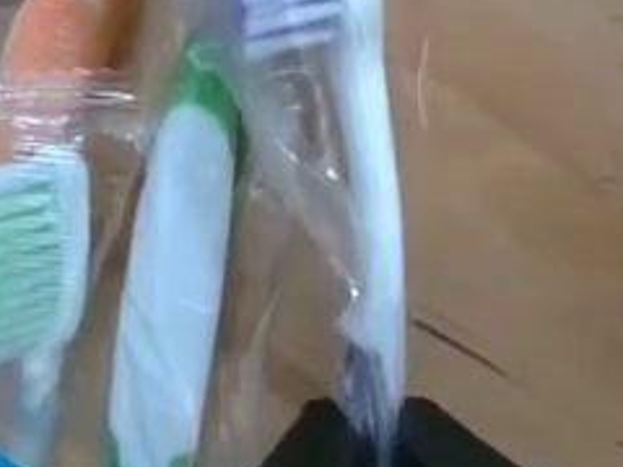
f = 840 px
What's the camera depth reading for the spot at pixel (240,343)?
About 0.114 metres.
Depth to the spot at pixel (473,335), please.
About 0.104 metres.
Would you say the spot at pixel (24,299) sits under 0.06 metres away from the camera? True or false?
False.
What distance is there between the spot at pixel (24,299) and the spot at pixel (338,278)?
About 0.046 metres.
Camera-to-spot at pixel (559,86) range?
About 0.093 metres.
Report the point-to-point distance between the spot at pixel (473,335) and the spot at pixel (315,94).
About 0.035 metres.
